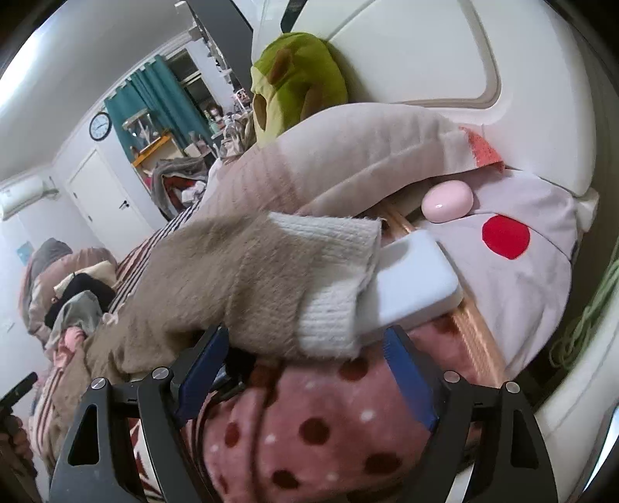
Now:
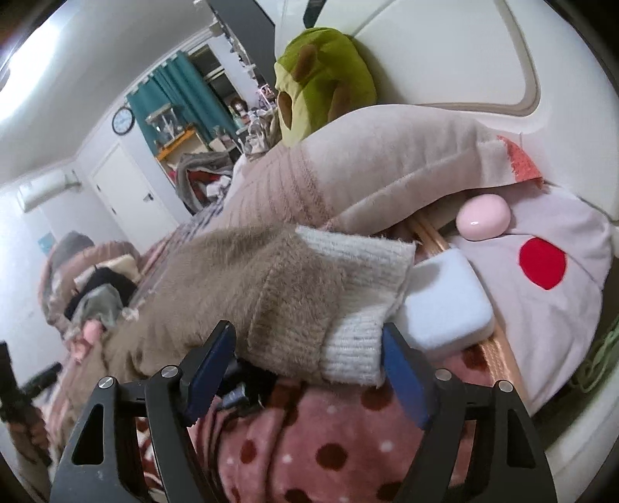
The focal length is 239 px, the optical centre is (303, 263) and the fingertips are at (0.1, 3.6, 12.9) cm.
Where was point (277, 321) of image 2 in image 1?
[252, 299]
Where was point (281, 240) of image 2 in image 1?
[255, 226]
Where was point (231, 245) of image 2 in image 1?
[210, 234]
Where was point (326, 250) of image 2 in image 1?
[297, 231]
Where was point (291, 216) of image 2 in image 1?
[265, 205]
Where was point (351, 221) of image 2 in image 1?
[320, 208]
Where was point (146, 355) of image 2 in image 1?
[128, 352]
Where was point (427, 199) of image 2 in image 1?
[394, 186]
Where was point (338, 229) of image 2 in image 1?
[308, 214]
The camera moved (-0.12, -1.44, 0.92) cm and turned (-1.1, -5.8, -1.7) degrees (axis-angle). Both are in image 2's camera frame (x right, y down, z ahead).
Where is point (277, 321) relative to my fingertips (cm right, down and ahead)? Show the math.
Match in image 1: (252, 299)
Lens distortion: small
Corrected for the turn = (252, 299) rotated by (1.1, 5.8, 1.7) degrees = (276, 293)
Disparity in y = 293 − 321 = -28 px
Pixels from centre = 293 − 263 = 30 px
Depth = (focal length × move down − pixels from centre × move ahead) / disparity = (239 × (-1.44) − 30 × 0.92) / (-28) = (-344.16 − 27.6) / (-28) = -371.76 / (-28) = 13.3 cm
Right of the camera = (x − centre x) × depth / focal length = (277 − 303) × 13.3 / 239 = -1.4 cm
Down from the camera = (y − centre y) × depth / focal length = (321 − 263) × 13.3 / 239 = 3.2 cm
From the fingertips = (right, down, depth) − fingertips = (-1.4, 3.2, 13.3) − (0.1, 3.6, 12.9) = (-1.5, -0.4, 0.4) cm
Between the fingers? yes
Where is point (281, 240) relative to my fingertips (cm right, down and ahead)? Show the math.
Match in image 1: (255, 226)
Lens distortion: too large to triangulate
Estimated depth ≈ 15.6 cm
Right of the camera = (x − centre x) × depth / focal length = (281 − 303) × 15.6 / 239 = -1.4 cm
Down from the camera = (y − centre y) × depth / focal length = (240 − 263) × 15.6 / 239 = -1.5 cm
From the fingertips = (right, down, depth) − fingertips = (-1.4, -1.5, 15.6) − (0.1, 3.6, 12.9) = (-1.5, -5.1, 2.7) cm
Between the fingers? no
